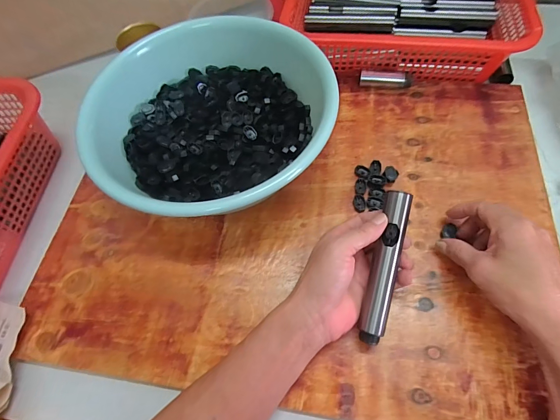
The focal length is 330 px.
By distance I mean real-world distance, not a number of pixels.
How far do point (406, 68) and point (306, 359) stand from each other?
1.353 ft

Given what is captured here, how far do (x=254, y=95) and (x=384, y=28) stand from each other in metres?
0.24

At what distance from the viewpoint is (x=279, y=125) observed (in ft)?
1.38

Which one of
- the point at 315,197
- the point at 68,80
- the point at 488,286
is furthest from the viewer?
the point at 68,80

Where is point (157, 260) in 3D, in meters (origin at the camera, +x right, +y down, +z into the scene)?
(-0.144, 0.059, 0.381)

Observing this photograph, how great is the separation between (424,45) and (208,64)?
300mm

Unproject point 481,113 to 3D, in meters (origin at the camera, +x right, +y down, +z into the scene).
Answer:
(0.280, -0.134, 0.452)

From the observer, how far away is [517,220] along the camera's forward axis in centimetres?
30.1

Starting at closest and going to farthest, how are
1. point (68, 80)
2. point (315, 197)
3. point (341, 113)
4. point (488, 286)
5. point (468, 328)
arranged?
point (488, 286), point (468, 328), point (315, 197), point (341, 113), point (68, 80)

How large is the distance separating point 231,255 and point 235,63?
0.29 m

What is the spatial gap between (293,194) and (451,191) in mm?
195

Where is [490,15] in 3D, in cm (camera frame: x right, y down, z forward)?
(31.0, -28.6, 48.0)

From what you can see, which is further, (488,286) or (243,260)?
(243,260)

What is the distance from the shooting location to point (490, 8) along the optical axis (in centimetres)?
48.7

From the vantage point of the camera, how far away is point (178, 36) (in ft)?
1.40

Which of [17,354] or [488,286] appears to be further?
[17,354]

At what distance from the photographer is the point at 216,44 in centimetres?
45.8

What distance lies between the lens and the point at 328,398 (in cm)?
31.0

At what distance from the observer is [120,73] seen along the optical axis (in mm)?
396

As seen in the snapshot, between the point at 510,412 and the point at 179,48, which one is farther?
the point at 179,48

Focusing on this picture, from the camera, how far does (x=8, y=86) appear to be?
17.23 inches

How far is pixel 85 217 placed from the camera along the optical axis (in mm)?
415

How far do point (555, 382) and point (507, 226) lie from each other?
0.429ft
